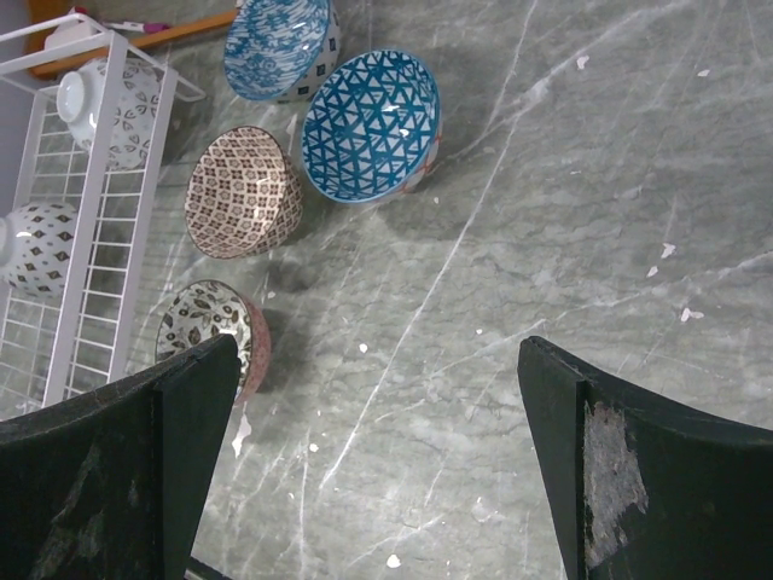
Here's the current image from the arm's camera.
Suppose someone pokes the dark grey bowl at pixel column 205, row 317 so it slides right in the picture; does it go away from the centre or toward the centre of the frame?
toward the centre
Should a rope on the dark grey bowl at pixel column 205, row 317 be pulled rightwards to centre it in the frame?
yes
